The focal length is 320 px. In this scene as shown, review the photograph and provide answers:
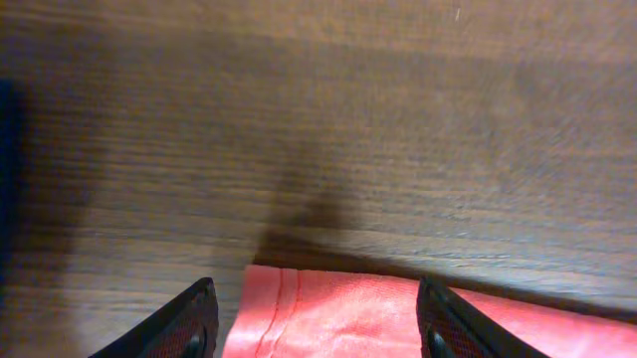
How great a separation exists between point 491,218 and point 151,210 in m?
0.128

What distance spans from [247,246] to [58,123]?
0.268 feet

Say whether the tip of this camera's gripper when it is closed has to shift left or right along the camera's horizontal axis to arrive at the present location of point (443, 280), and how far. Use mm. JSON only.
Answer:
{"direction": "right", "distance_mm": 49}

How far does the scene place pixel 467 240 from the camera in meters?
0.124

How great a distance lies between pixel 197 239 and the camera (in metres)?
0.119

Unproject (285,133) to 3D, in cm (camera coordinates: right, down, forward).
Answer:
(-1.3, -1.7, 12.0)

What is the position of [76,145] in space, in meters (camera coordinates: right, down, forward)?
(-0.088, -0.012, 0.116)

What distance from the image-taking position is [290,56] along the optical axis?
0.120 meters

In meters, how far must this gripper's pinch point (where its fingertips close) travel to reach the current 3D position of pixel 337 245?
0.029

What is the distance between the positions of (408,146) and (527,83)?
54 millimetres

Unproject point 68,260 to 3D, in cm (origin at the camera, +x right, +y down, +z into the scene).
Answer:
(-9.1, 2.9, 11.6)

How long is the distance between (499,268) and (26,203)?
178 millimetres

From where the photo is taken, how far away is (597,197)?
0.417 ft

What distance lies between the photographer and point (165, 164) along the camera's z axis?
0.388ft

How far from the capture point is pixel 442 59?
0.405ft

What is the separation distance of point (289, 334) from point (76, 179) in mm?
96

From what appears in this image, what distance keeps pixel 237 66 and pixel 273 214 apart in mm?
57

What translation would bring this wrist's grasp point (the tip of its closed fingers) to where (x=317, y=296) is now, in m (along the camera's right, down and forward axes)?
(0.000, 0.008, 0.020)

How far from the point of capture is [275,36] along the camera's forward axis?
0.120 m

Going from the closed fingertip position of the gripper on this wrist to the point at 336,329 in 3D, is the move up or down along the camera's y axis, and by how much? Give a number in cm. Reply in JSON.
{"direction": "down", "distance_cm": 2.1}

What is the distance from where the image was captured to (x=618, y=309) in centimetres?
12.7

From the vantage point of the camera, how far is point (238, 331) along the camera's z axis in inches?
4.50
